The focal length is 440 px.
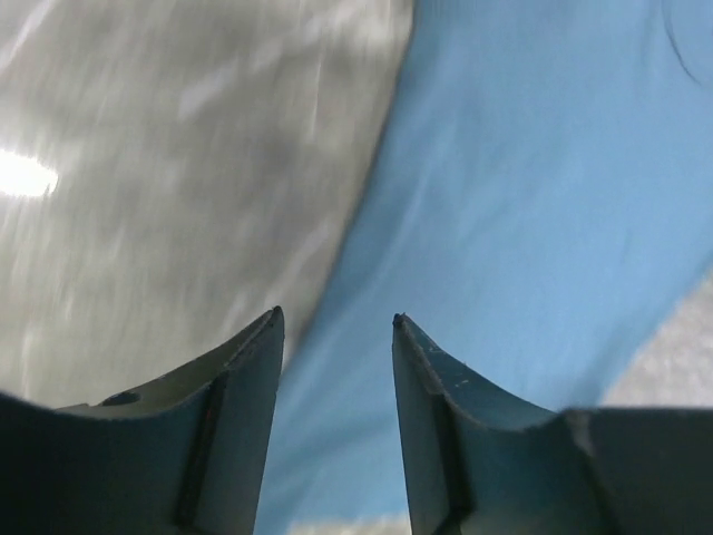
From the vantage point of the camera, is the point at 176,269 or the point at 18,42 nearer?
the point at 18,42

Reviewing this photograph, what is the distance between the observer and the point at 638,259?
0.332 meters

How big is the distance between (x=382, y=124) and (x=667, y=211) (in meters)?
0.253

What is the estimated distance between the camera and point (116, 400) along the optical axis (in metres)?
0.074

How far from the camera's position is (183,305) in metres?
0.190

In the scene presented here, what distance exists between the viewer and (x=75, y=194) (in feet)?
0.500

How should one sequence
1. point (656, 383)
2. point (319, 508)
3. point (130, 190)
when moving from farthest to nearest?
1. point (656, 383)
2. point (319, 508)
3. point (130, 190)

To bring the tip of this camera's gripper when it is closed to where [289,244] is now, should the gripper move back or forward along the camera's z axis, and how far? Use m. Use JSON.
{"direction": "forward", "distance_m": 0.049}

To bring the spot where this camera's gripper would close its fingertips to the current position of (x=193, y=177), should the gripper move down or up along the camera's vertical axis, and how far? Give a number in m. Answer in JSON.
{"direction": "up", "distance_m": 0.053}

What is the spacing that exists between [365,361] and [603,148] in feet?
0.620

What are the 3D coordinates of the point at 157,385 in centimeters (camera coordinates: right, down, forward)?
(-3.8, 2.2, 8.4)

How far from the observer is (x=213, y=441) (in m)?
0.078

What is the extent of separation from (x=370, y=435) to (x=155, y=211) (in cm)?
20.5

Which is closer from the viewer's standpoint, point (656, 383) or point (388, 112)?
point (388, 112)

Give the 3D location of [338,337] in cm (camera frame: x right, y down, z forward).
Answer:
(-0.9, 3.6, 23.9)

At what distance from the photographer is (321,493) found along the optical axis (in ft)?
0.994

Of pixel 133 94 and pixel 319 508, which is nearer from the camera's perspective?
pixel 133 94

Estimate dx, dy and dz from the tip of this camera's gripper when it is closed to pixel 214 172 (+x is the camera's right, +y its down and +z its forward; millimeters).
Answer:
(-49, -56, 20)

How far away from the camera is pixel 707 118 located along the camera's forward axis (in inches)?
11.21

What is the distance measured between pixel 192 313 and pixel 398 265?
0.105 m

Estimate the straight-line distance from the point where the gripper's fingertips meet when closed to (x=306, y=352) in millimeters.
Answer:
91

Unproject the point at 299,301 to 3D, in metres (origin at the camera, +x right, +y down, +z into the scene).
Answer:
(-0.028, 0.015, 0.216)

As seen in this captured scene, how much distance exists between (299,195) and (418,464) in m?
0.128

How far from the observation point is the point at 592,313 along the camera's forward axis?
0.341 metres

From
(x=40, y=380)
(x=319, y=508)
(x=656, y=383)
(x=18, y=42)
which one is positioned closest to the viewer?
(x=18, y=42)

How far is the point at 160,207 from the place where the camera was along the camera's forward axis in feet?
0.548

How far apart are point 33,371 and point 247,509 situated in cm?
12.9
